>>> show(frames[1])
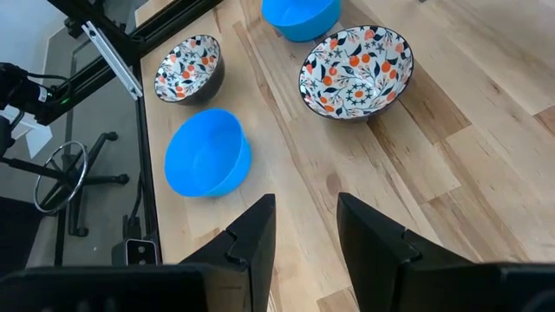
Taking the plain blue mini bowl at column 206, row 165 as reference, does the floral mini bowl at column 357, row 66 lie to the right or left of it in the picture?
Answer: right
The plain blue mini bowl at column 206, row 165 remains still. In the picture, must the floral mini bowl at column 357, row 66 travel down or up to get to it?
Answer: down
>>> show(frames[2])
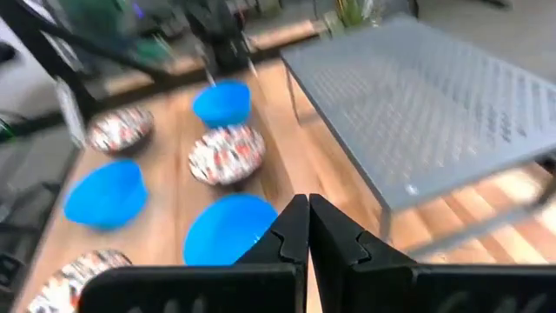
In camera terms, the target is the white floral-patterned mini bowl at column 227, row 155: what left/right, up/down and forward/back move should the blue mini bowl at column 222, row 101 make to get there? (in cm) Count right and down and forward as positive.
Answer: [3.3, 11.6, -12.0]
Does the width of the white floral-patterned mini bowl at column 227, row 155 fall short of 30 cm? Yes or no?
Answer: yes
